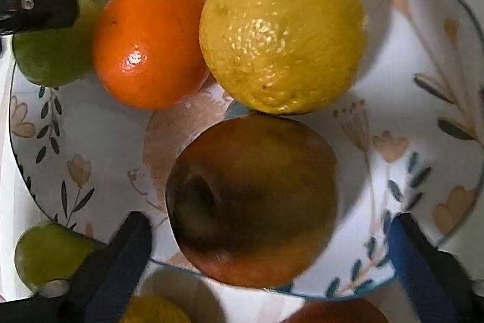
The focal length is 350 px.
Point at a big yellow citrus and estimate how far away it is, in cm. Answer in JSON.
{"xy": [282, 28], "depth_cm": 10.4}
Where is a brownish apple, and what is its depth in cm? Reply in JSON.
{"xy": [253, 196], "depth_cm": 10.2}
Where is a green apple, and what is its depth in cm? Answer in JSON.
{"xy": [54, 54], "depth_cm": 15.5}
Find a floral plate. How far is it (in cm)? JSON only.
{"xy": [452, 100], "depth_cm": 12.9}
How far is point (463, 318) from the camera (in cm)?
6.1
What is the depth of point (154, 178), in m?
0.181
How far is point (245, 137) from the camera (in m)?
0.112
